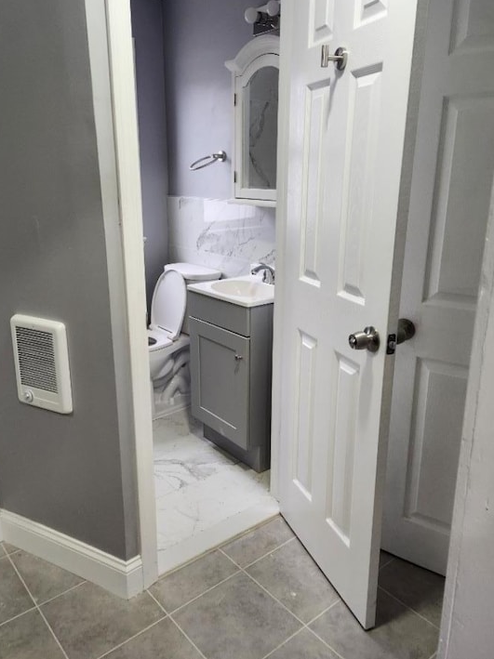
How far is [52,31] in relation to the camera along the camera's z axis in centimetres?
127

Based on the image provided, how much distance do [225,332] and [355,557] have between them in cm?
108

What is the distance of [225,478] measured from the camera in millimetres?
2341

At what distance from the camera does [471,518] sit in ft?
2.64

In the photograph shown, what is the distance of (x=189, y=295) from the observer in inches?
96.7

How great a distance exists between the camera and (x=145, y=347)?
59.3 inches

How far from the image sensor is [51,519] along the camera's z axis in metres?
1.78

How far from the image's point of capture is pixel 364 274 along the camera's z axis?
4.44ft

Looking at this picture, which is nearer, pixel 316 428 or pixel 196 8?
pixel 316 428

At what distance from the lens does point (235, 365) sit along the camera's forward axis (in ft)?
7.44

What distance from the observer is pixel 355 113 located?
4.36ft

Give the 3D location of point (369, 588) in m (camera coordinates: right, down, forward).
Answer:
(0.35, 0.73, 1.49)

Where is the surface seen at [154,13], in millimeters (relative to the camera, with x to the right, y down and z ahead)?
(-542, -1864, 2954)

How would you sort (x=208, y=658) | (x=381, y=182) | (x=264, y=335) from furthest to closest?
(x=264, y=335)
(x=208, y=658)
(x=381, y=182)

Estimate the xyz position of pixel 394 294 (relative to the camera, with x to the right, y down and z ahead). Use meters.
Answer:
(0.36, -0.09, 1.27)

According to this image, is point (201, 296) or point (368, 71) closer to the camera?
point (368, 71)

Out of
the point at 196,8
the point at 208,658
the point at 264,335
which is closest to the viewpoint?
the point at 208,658

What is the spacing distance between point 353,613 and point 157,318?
76.6 inches

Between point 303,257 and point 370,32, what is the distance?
26.7 inches

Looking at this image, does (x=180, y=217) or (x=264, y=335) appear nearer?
(x=264, y=335)

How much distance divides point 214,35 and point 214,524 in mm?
2399

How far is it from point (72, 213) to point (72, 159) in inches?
5.6

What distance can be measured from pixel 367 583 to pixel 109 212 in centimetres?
125
